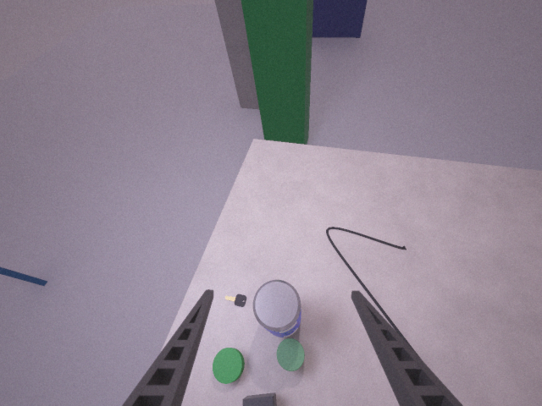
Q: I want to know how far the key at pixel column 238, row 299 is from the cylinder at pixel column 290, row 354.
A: About 5.2 inches
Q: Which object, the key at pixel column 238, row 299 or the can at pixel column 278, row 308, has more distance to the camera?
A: The key
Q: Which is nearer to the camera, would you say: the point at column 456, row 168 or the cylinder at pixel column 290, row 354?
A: The cylinder at pixel column 290, row 354
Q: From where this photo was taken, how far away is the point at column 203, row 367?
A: About 15.5 inches
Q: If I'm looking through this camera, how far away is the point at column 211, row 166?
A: About 76.6 inches
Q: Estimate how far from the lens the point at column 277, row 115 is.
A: About 65.3 inches
